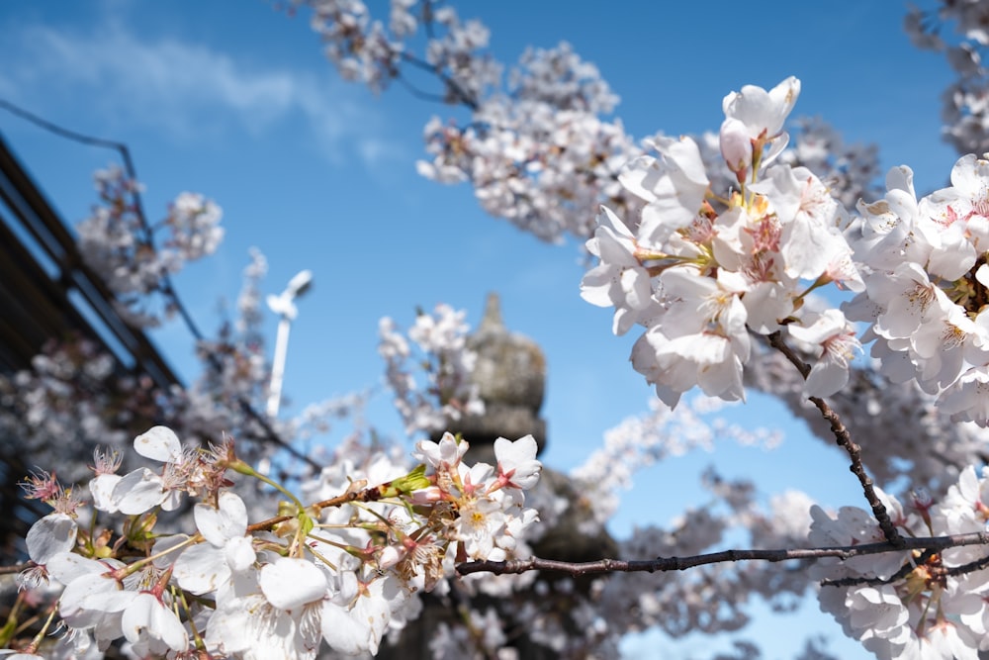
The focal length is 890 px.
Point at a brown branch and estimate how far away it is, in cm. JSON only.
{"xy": [846, 445], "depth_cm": 29.1}
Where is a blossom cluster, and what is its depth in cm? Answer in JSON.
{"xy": [726, 258], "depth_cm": 26.1}
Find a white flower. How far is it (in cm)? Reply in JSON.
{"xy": [217, 546], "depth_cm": 27.5}
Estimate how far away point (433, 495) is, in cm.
28.9
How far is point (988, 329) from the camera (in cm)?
27.9
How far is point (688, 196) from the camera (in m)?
0.258
